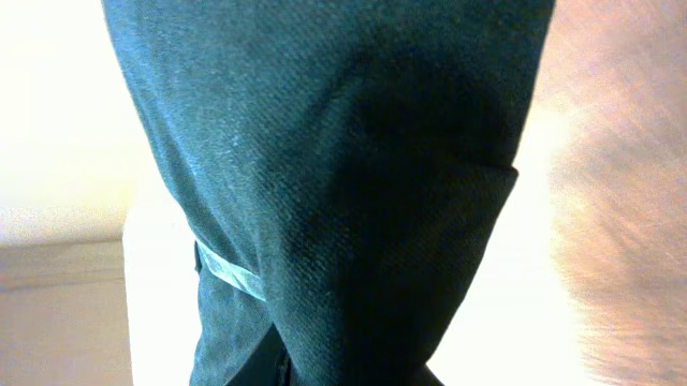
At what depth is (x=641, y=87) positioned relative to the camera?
15.7cm

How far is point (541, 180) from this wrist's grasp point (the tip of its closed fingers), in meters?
0.15

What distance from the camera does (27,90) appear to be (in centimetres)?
40.1

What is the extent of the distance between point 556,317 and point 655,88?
120 mm

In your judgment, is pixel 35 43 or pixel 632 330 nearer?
pixel 632 330

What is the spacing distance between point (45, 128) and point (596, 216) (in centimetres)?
61.4

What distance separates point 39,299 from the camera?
0.85 m

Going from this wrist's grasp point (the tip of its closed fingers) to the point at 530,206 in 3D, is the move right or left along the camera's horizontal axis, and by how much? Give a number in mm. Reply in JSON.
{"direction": "right", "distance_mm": 107}

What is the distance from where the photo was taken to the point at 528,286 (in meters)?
0.20

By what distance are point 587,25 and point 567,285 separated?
13.3 centimetres

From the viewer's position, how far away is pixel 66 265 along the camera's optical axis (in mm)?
888

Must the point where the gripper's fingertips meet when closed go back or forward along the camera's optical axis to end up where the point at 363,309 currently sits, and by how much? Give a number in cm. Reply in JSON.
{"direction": "back", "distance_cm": 2.6}

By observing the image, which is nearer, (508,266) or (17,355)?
(508,266)

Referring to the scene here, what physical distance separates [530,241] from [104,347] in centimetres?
105.7

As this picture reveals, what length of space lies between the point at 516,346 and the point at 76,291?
41.48 inches

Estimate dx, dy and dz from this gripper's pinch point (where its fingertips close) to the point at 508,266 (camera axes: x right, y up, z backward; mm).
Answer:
(99, -9, -109)

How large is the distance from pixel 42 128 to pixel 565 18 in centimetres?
59.6

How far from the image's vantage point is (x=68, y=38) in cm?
35.0

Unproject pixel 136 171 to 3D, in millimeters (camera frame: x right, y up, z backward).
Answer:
(-382, 39, -650)

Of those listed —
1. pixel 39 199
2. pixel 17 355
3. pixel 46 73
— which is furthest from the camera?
pixel 17 355

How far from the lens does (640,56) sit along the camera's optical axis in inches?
6.19

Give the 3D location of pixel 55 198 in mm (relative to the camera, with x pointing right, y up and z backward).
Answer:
(-551, -14, -666)

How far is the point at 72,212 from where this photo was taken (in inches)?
29.43

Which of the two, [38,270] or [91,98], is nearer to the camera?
[91,98]

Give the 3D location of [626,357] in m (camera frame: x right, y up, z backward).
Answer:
(0.133, -0.077, -0.161)

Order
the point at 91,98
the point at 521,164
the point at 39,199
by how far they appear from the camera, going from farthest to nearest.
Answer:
1. the point at 39,199
2. the point at 91,98
3. the point at 521,164

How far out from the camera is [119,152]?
1.888 ft
